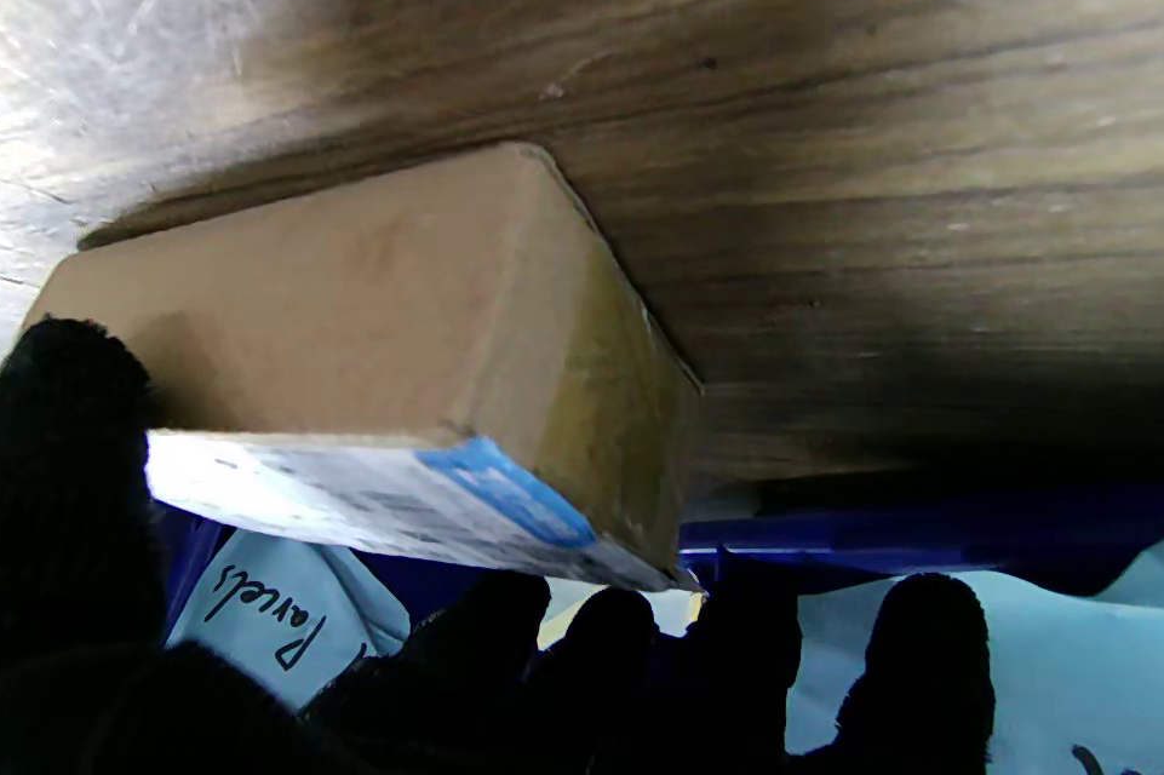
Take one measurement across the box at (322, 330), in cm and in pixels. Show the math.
True size ≈ 13.4 cm
Endpoints: (42, 291), (695, 382)
Apparent size = √((695 − 42)² + (382 − 291)²) = 659 px
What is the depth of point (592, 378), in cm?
8.2
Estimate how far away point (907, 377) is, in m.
0.120
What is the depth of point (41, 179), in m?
0.125
